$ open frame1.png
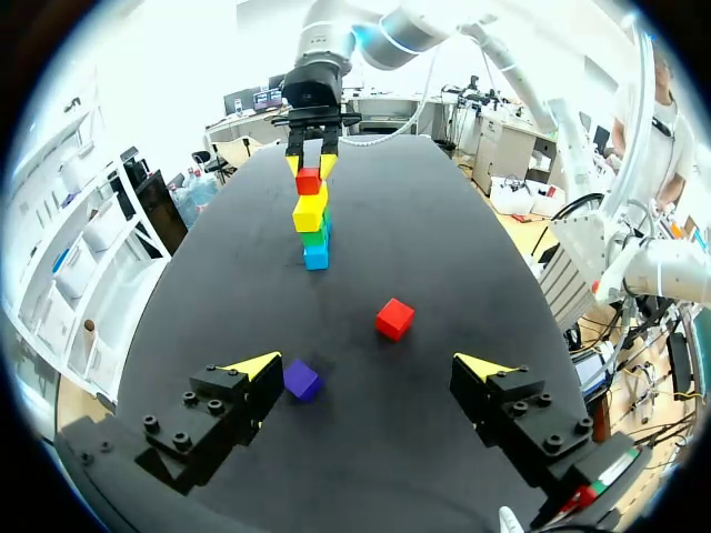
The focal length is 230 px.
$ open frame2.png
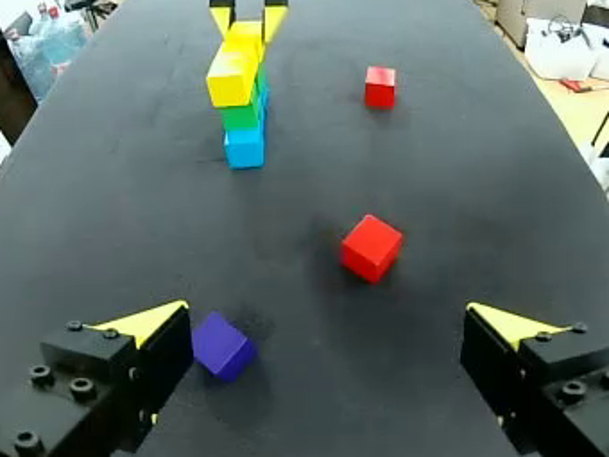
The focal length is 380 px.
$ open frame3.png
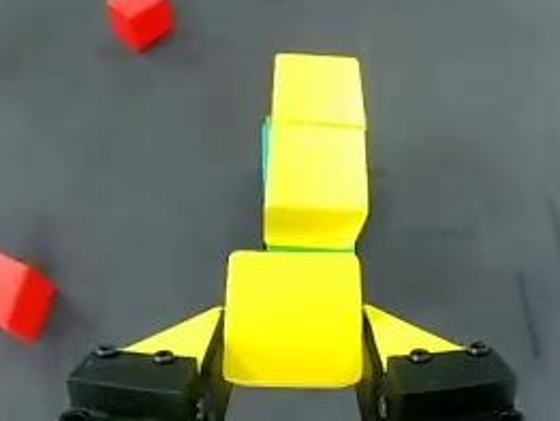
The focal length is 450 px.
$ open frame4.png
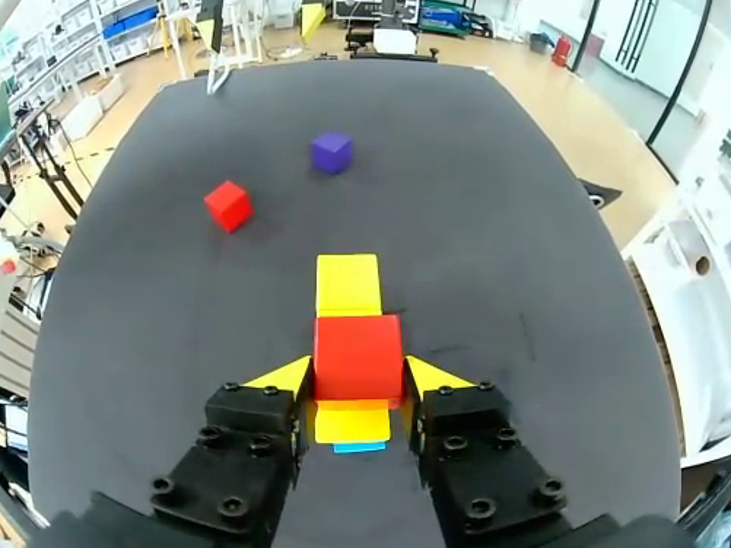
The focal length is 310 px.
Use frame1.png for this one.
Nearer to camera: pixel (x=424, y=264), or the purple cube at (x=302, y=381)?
purple cube at (x=302, y=381)

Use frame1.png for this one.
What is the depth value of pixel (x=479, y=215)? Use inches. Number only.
16.7

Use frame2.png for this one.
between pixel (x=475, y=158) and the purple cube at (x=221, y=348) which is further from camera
pixel (x=475, y=158)

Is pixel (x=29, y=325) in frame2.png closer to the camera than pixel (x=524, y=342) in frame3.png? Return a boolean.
false

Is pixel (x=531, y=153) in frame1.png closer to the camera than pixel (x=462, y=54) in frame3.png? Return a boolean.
false

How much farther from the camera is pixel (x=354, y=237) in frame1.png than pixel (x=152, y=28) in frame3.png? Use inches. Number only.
4.7

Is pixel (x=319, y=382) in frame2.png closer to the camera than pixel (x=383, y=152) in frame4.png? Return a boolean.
true

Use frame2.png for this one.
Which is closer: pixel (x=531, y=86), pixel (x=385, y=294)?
pixel (x=385, y=294)

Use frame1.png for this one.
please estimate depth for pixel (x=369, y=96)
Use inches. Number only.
79.6

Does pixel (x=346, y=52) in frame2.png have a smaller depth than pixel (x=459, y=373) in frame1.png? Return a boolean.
false

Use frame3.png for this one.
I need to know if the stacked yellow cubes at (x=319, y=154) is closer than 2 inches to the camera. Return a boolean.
false

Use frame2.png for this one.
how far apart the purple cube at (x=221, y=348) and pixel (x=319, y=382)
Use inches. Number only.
2.6

